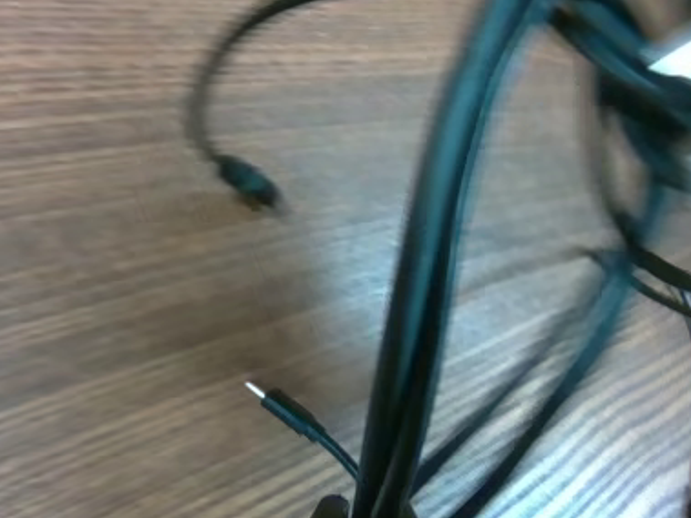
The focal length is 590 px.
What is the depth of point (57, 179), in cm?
16.6
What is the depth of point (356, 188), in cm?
22.4
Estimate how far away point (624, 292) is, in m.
0.311
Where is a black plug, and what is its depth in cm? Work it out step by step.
Pixel: (241, 174)
Opposite edges: (218, 156), (277, 205)
Span in the image = sqrt((277 - 218)^2 + (205 - 156)^2) = 77 px
Physical span: about 2.5 cm
Distance = focal length * physical span / span in the image = 590 * 2.5 / 77 = 19.2 cm
